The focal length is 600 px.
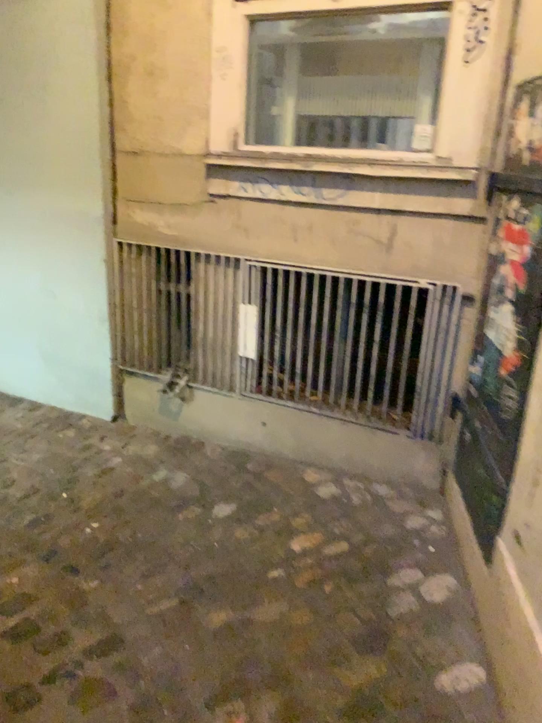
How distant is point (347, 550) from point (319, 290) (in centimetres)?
115

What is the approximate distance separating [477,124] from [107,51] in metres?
1.55

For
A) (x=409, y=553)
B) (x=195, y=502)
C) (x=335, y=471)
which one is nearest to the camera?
(x=409, y=553)

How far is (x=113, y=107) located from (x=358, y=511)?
193 cm

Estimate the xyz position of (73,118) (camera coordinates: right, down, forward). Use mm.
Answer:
(-854, -1021, 2611)

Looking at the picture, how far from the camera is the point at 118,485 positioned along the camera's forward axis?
241 cm

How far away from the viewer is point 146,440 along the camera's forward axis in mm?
2781

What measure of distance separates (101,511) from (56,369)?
3.71ft

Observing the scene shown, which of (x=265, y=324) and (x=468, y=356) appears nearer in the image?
(x=468, y=356)

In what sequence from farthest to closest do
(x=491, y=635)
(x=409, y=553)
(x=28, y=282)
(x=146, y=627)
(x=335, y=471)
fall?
(x=28, y=282) → (x=335, y=471) → (x=409, y=553) → (x=146, y=627) → (x=491, y=635)

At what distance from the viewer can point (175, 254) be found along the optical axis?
260cm

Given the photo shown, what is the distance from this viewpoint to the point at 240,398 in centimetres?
262

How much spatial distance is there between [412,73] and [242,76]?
626 millimetres

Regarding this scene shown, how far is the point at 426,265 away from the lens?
2.09 m

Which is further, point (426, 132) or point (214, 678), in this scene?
point (426, 132)

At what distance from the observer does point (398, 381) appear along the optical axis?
7.62 ft

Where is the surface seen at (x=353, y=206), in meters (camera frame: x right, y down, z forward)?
(0.30, -0.53, 2.15)

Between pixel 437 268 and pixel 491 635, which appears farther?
pixel 437 268

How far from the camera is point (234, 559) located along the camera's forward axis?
77.2 inches

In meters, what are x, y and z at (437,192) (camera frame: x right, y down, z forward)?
(0.56, -0.54, 2.00)

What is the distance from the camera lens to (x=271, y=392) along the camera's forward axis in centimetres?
257

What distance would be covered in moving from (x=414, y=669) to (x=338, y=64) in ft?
6.61

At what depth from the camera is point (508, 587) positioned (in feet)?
4.38
